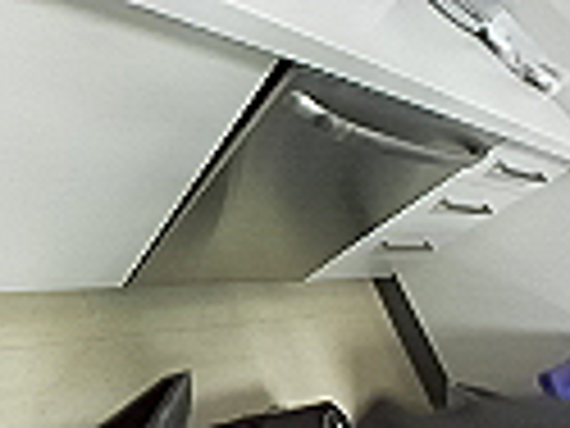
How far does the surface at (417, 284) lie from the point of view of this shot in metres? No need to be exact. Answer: 1.63 metres
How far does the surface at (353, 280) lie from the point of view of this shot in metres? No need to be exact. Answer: 1.75 metres
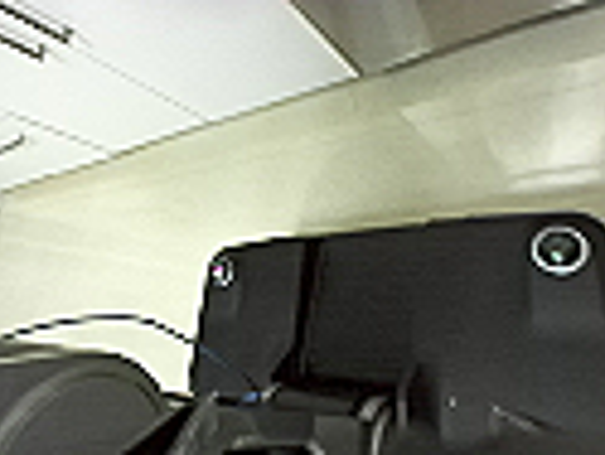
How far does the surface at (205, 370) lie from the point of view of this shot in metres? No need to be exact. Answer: 0.78 metres
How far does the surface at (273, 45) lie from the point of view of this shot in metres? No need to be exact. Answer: 0.87 metres
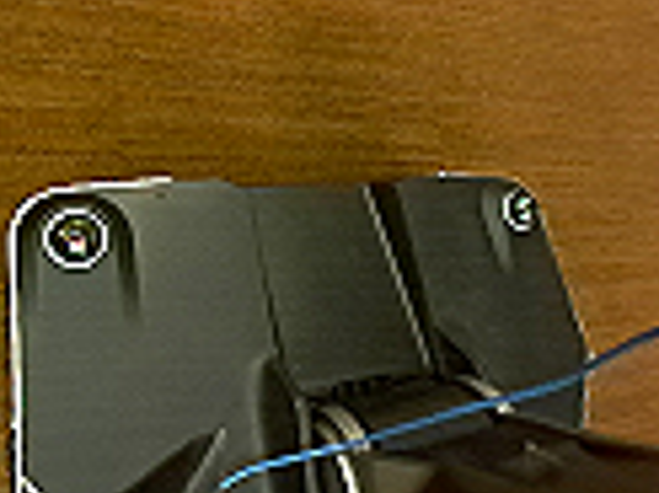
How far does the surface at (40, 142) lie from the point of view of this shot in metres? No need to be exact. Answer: 0.70 metres
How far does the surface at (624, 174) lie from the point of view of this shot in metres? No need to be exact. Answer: 1.11 metres
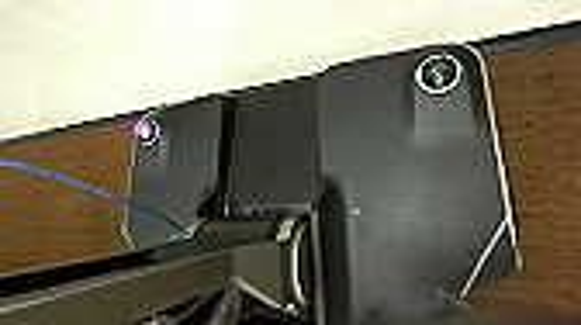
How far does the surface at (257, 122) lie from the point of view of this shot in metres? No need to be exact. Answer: 0.58 metres
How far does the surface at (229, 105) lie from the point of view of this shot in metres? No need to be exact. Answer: 0.59 metres
